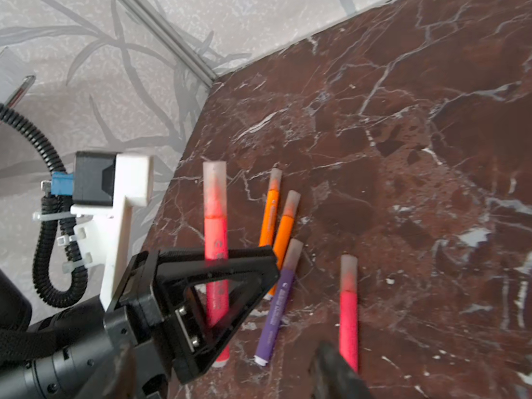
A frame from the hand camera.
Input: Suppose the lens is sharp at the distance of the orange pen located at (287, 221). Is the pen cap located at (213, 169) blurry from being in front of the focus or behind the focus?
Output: in front of the focus
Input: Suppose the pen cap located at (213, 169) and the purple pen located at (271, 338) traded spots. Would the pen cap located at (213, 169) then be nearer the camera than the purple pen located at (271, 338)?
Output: no
